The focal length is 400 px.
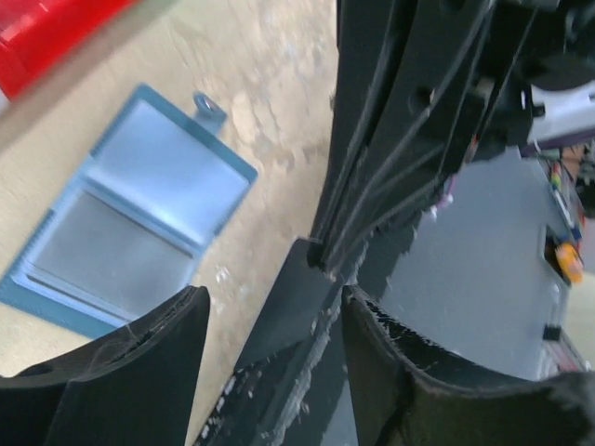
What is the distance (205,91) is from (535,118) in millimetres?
277

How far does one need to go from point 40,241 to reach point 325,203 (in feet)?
0.581

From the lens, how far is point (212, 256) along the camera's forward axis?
0.309 m

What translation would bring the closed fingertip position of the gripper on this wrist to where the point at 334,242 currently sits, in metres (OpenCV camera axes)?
(0.024, -0.018, 0.020)

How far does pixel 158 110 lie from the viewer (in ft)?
0.825

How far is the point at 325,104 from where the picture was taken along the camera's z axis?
409 mm

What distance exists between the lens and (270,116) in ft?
1.183

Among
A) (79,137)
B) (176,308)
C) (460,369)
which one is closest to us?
(460,369)

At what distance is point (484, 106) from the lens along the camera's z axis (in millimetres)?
166

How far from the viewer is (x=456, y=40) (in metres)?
0.134

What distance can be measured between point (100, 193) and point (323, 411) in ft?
0.849

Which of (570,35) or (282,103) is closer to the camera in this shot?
(570,35)

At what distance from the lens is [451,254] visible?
520 mm

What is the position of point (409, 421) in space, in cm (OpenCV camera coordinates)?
(1.9, 3.3, 6.6)

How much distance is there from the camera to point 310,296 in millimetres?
362

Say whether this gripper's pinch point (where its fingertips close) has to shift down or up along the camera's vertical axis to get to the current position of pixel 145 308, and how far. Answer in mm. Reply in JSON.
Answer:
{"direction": "down", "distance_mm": 31}

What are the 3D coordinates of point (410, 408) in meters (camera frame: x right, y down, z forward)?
(0.019, 0.030, 0.065)

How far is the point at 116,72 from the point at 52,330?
0.573 ft

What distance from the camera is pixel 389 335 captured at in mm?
93

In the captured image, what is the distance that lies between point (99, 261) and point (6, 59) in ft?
0.388

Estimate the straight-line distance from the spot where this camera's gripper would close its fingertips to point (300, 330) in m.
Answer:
0.214

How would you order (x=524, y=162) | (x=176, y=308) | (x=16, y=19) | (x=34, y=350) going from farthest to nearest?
(x=524, y=162) → (x=34, y=350) → (x=16, y=19) → (x=176, y=308)

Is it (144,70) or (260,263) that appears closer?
(144,70)

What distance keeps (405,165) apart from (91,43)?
228mm

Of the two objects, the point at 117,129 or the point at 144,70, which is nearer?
the point at 117,129

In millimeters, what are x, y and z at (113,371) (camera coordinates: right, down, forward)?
(-33, 26, 70)

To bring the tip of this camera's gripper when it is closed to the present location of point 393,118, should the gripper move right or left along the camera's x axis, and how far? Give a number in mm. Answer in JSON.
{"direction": "right", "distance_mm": 46}
